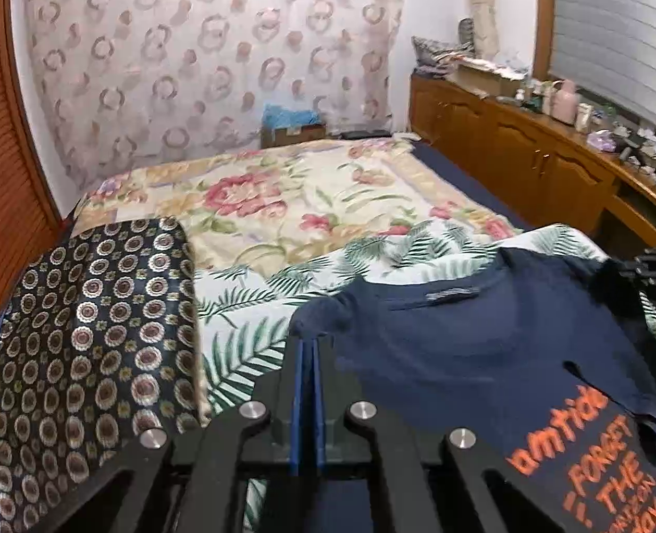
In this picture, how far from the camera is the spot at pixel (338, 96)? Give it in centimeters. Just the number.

182.6

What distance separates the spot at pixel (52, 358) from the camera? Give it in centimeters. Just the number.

13.2

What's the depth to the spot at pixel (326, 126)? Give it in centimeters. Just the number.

177.1

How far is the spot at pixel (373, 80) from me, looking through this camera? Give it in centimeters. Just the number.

181.1

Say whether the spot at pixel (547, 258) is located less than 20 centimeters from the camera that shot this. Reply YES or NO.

NO.

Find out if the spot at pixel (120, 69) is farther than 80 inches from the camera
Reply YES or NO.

NO.

